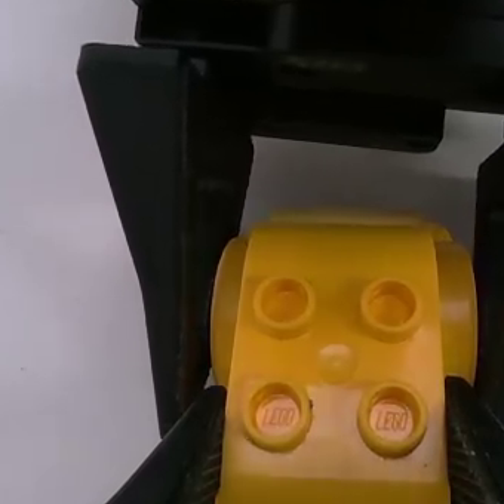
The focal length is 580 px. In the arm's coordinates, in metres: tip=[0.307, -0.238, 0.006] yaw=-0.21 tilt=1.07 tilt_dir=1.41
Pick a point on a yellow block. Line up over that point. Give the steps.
Yellow block: pixel (340, 491)
Where the gripper would land: (332, 417)
Error right in the image ≈ 0.002 m
Error up in the image ≈ -0.013 m
Image right, in the arm's axes = (cos(yaw), sin(yaw)) = (cos(-0.21), sin(-0.21)) = (0.978, -0.208)
Image up, in the arm's axes = (-sin(yaw), cos(yaw)) = (0.208, 0.978)
Move = error right · image right + error up · image up = 0.002 · (0.978, -0.208) + (-0.013) · (0.208, 0.978) = (-0.001, -0.013) m
Target = tip + move = (0.307, -0.238) + (-0.001, -0.013) = (0.306, -0.251) m
Length of the move = √((-0.001)² + (-0.013)²) = 0.013 m
Already lined up (within 0.02 m)? 0.013 < 0.02, so yes
